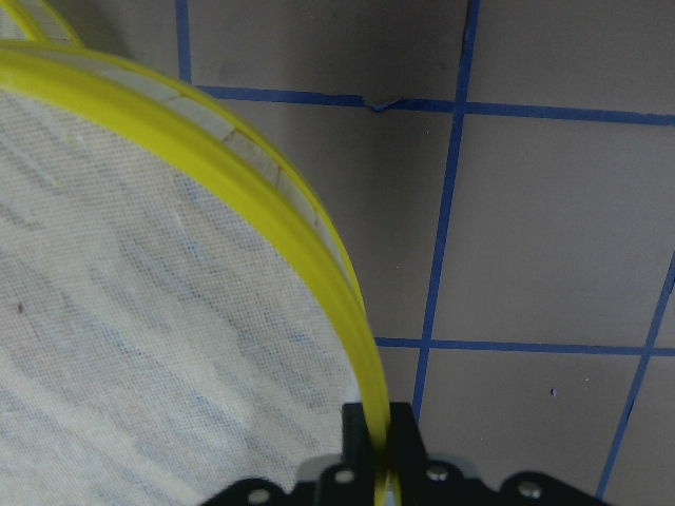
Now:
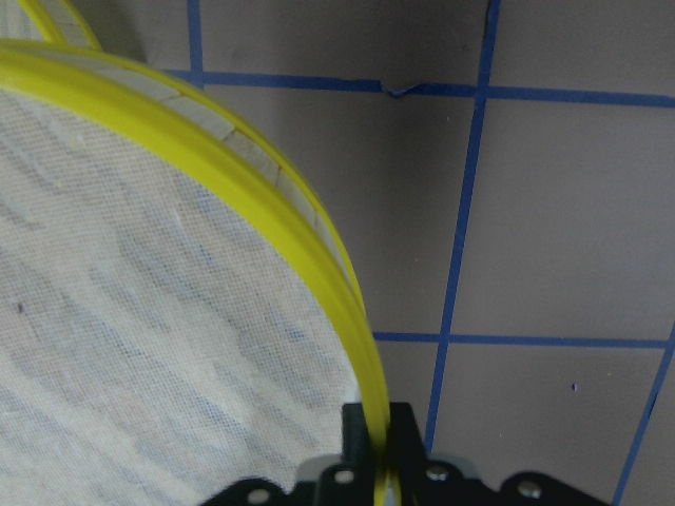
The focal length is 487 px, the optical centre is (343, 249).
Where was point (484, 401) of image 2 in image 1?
[465, 405]
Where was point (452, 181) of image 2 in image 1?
[433, 192]
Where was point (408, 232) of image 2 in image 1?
[390, 241]
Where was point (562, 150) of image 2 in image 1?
[538, 163]
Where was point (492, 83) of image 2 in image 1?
[469, 99]
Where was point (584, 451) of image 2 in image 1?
[564, 455]
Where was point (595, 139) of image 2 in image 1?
[569, 153]
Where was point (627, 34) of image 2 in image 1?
[598, 53]
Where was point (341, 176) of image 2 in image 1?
[325, 187]
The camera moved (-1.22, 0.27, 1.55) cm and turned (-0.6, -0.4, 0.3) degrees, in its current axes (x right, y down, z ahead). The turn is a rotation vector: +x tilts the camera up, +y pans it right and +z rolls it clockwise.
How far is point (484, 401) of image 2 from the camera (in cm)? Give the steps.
Same point in image 1: (465, 405)
Lens distortion: small
Without the rotation = (465, 405) rotated by (0.6, 0.4, -0.3) degrees = (469, 399)
Disparity in x = 469 - 484 = -15 px
Pixels from centre = 469 - 343 = 126 px
Depth = (focal length * move right - pixels from centre * move ahead) / disparity = (487 * (-1.22) - 126 * 1.55) / (-15) = (-594.14 - 195.3) / (-15) = -789.44 / (-15) = 52.6 cm
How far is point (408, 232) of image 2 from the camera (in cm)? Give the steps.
Same point in image 1: (390, 241)
Lens distortion: small
Without the rotation = (390, 241) rotated by (0.6, 0.4, -0.3) degrees = (393, 236)
Disparity in x = 393 - 408 = -15 px
Pixels from centre = 393 - 343 = 50 px
Depth = (focal length * move right - pixels from centre * move ahead) / disparity = (487 * (-1.22) - 50 * 1.55) / (-15) = (-594.14 - 77.5) / (-15) = -671.64 / (-15) = 44.8 cm
